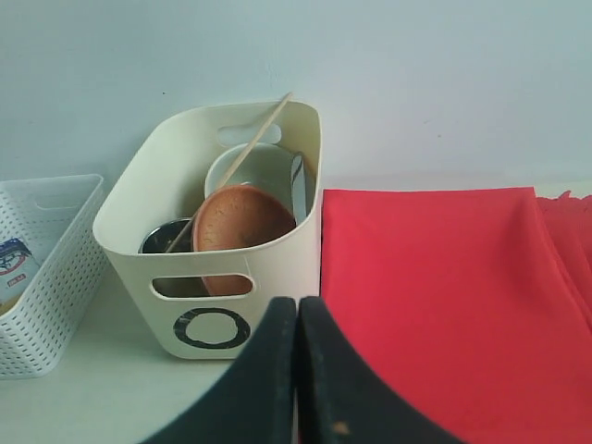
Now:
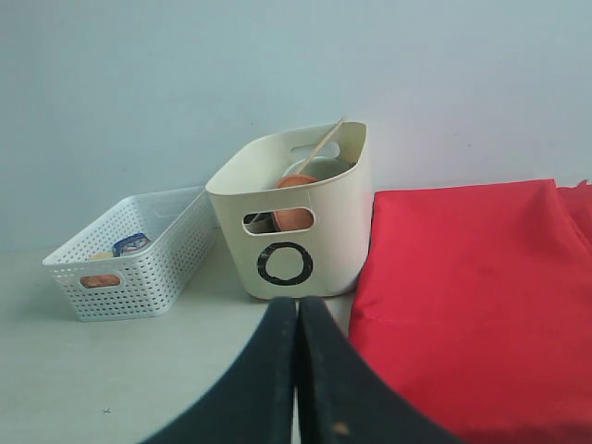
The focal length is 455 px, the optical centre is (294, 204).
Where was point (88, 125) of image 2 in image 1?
out of view
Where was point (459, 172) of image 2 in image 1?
[423, 165]
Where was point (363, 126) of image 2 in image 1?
[315, 113]
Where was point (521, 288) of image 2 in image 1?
[505, 362]
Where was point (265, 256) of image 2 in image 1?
[185, 321]
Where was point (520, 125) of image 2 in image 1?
[502, 116]
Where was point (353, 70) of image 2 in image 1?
[304, 33]
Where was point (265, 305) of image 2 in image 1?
[187, 365]
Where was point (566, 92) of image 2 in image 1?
[564, 81]
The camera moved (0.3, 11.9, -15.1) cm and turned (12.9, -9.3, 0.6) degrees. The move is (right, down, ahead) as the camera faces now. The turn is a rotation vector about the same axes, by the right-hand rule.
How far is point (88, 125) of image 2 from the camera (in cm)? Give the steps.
Same point in image 1: out of view, so can't triangulate
Depth by eye ~ 74.7 cm
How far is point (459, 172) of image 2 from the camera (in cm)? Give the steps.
Same point in image 1: (423, 165)
Lens distortion: small
Corrected for the turn = (423, 165) rotated by (-12.9, 9.3, -0.6) degrees = (509, 267)
Disparity in y = 267 - 172 = 95 px
Pixels from centre = 267 - 204 = 63 px
Depth = (focal length * move down - pixels from centre * move ahead) / disparity = (455 * 11.9 - 63 * (-15.1)) / 95 = (5414.5 - (-951.3)) / 95 = 6365.8 / 95 = 67.0 cm
